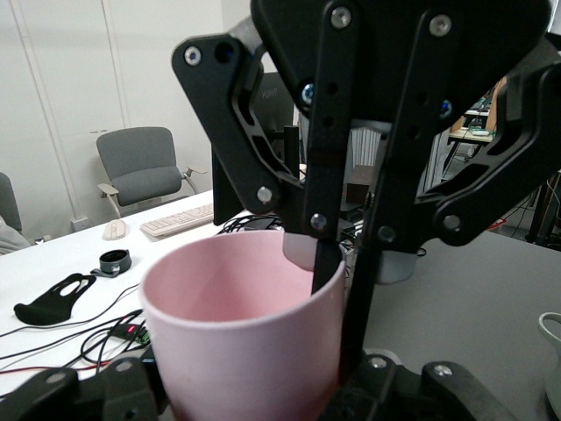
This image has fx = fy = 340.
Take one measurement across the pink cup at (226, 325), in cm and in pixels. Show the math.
Physical size ≈ 5.8 cm
Endpoints: (148, 325), (340, 325)
Size in the image = 340 - 148 = 192 px
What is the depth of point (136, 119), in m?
2.157
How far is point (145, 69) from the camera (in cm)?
211.2
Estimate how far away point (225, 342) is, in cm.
8.7
